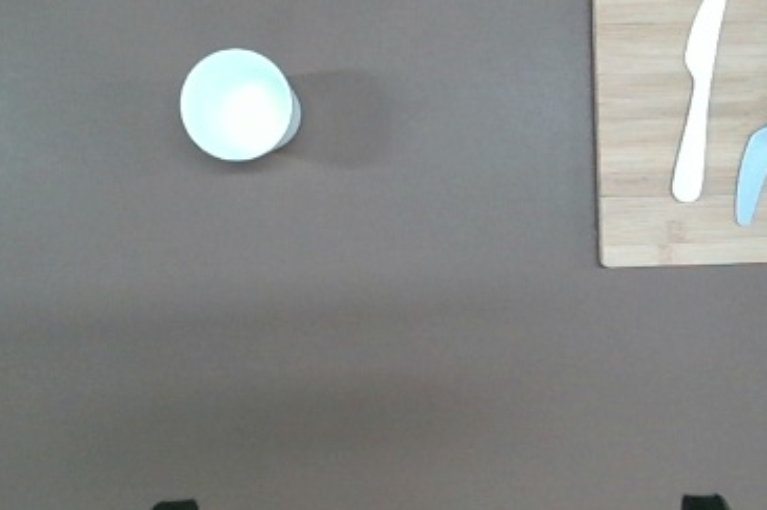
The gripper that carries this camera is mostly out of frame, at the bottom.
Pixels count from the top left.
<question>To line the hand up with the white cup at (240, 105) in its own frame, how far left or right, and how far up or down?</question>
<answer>left by 0.160 meters and up by 0.087 meters</answer>
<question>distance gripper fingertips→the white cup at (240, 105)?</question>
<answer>approx. 0.446 meters</answer>
